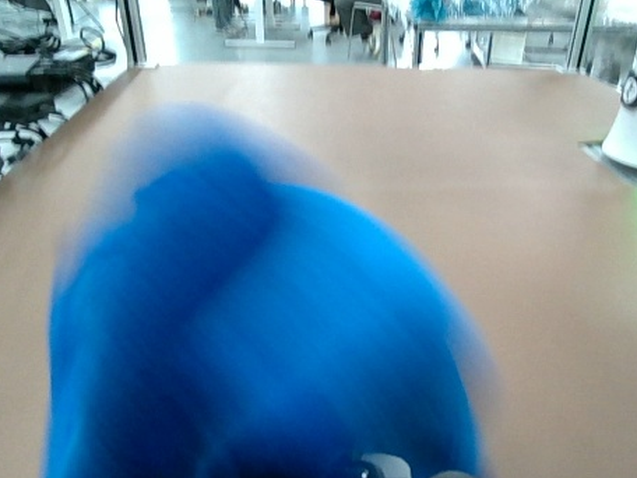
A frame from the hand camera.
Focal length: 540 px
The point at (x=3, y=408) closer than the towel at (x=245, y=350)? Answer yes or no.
no
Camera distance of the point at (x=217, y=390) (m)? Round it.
Approximately 0.11m.
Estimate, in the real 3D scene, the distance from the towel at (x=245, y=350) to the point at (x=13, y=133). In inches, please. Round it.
39in
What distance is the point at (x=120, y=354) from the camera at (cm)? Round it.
Looks like 11cm.
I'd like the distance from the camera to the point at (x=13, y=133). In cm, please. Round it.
Close to 95cm.
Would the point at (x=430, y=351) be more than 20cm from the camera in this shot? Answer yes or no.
no
